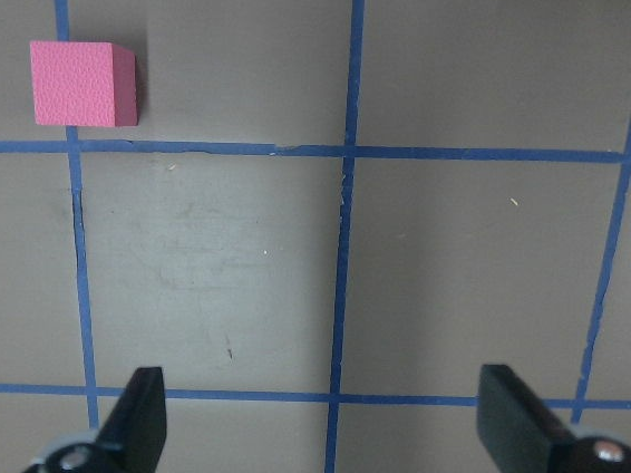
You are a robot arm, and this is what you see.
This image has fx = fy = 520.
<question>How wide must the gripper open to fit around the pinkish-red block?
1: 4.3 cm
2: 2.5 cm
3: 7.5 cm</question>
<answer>3</answer>
